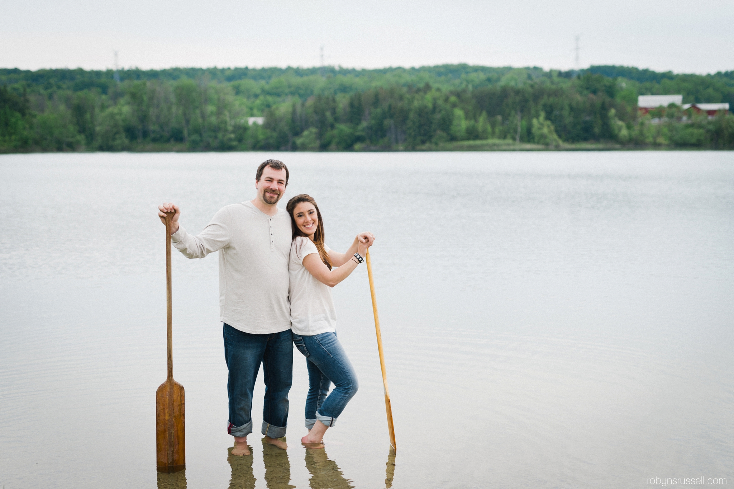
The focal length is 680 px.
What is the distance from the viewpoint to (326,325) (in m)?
4.37

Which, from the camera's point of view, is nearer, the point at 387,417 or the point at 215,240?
the point at 215,240

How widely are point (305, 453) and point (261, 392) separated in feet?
4.21

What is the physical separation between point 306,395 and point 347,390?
41.0 inches

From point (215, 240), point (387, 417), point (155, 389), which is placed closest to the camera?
point (215, 240)

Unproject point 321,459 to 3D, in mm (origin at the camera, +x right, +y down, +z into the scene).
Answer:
(-307, 1457, 4609)

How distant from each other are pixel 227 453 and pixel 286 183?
1.89m

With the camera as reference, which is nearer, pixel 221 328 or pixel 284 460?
pixel 284 460

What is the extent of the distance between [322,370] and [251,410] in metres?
0.94

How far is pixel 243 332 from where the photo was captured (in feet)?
14.1

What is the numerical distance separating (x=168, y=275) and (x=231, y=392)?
0.91 meters

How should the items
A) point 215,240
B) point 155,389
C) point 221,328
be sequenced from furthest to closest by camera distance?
point 221,328
point 155,389
point 215,240

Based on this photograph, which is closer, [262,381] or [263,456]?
[263,456]

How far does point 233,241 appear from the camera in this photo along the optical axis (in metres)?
4.26

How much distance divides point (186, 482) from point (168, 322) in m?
1.01

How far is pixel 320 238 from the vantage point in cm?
455

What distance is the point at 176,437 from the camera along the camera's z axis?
430cm

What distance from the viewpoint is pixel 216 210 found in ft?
70.7

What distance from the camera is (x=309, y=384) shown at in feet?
16.4

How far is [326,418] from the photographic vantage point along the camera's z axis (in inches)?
177

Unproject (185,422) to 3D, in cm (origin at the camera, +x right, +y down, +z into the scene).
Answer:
(-134, 132, 504)

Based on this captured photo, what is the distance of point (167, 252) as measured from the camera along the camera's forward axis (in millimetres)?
4070

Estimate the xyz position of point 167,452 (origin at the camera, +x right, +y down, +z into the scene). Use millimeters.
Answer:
(-1260, 1315, 4305)
